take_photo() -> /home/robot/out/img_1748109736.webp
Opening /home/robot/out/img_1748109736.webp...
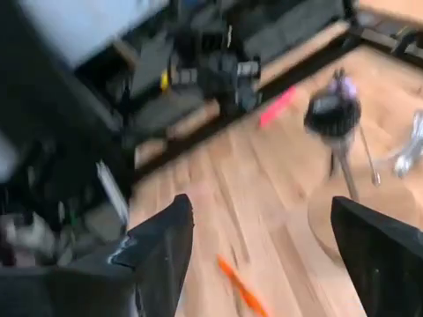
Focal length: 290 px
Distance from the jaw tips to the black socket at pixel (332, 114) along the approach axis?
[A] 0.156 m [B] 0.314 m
A

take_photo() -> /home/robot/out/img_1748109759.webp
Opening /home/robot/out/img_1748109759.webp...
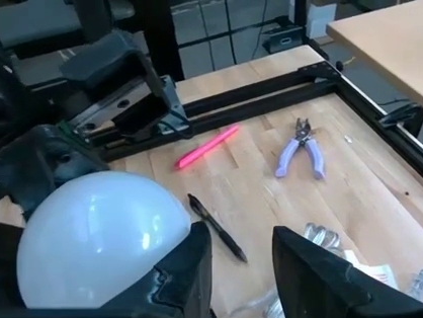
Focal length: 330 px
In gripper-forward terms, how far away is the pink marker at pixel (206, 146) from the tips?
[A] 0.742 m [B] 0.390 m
B

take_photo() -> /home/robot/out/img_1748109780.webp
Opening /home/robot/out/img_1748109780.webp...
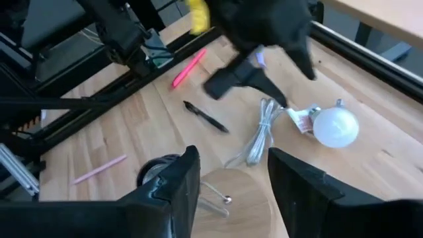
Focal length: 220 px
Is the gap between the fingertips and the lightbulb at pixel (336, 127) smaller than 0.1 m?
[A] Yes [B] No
B

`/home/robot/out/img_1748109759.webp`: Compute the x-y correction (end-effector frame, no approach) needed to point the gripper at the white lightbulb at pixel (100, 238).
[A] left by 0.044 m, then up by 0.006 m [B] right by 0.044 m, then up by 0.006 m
A

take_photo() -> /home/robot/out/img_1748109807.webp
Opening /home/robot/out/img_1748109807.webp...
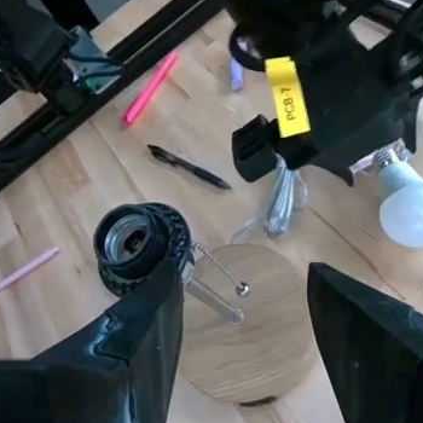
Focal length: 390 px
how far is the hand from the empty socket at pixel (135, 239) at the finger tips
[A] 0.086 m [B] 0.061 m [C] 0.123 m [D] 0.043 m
A

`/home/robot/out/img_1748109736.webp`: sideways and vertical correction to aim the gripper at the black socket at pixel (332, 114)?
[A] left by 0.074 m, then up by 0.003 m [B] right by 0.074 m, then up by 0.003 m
B

